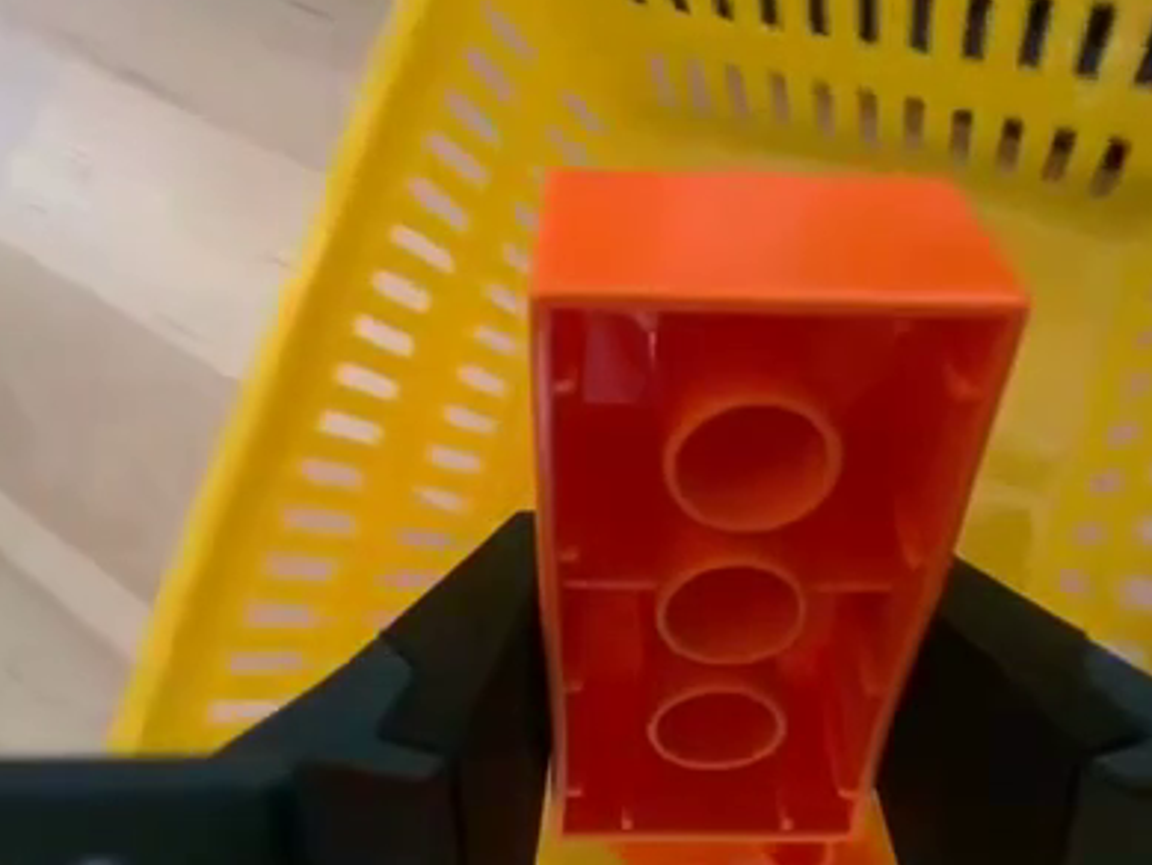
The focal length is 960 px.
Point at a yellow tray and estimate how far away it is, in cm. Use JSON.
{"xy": [1132, 54], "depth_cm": 11.1}
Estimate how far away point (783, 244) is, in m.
0.065
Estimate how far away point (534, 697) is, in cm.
8.2
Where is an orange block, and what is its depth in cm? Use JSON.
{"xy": [777, 315], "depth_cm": 6.3}
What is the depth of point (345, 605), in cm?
13.6
